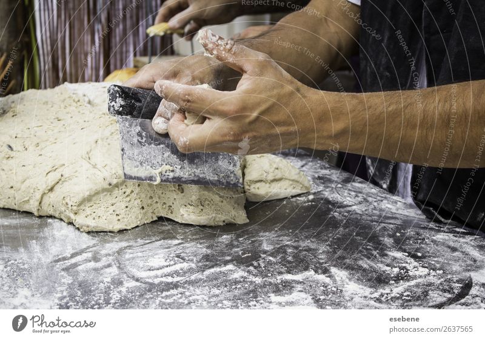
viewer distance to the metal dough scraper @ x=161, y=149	729 mm.
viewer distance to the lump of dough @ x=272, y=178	837 mm.
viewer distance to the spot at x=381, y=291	645 mm.
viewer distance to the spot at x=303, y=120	646 mm.
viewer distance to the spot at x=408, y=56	850 mm.
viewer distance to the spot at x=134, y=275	655 mm.
